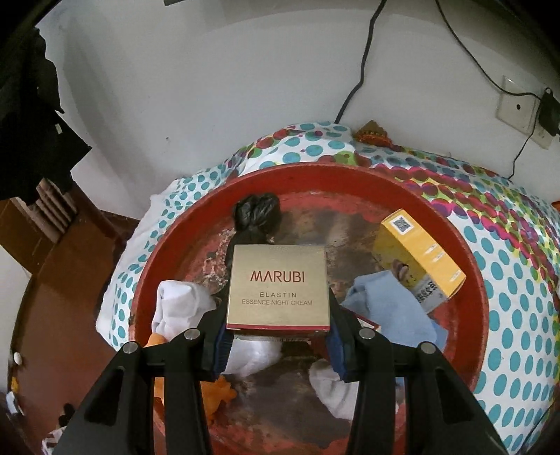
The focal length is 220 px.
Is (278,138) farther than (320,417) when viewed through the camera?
Yes

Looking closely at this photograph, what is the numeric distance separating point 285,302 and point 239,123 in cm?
42.0

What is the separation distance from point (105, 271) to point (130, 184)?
68.8 centimetres

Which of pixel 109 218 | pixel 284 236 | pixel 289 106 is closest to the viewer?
pixel 284 236

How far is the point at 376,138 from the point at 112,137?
831 mm

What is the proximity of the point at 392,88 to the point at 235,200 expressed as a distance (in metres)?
0.299

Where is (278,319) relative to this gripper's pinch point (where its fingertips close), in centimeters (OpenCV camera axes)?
(0.0, 0.0, -4.5)

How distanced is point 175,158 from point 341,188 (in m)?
0.516

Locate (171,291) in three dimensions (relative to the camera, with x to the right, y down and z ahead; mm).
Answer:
(-84, 42, 151)

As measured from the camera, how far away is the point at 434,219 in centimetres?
17.9

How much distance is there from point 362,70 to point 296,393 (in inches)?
16.00

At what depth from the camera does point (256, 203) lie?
0.222 meters

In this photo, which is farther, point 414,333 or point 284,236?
point 284,236

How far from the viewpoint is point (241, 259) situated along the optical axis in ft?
0.334

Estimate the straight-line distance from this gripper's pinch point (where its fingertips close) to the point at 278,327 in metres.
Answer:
0.047

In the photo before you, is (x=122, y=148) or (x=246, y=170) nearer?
(x=246, y=170)

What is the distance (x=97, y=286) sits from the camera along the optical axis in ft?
3.204

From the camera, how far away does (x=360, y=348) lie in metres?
0.071

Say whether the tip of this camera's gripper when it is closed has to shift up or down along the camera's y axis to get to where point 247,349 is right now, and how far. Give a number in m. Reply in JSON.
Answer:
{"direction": "down", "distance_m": 0.044}

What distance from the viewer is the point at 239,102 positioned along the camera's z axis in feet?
1.178

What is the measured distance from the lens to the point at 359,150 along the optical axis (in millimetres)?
309

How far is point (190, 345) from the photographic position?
0.069 metres

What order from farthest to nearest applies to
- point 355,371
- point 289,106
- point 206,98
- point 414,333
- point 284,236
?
point 206,98, point 289,106, point 284,236, point 414,333, point 355,371

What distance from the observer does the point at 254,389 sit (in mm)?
145

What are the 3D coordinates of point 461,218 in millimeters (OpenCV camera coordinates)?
(236, -25, 205)

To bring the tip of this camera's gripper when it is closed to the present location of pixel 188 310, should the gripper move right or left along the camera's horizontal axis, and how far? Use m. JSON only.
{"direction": "left", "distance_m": 0.070}

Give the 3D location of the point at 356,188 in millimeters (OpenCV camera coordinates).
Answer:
(92, -58, 242)
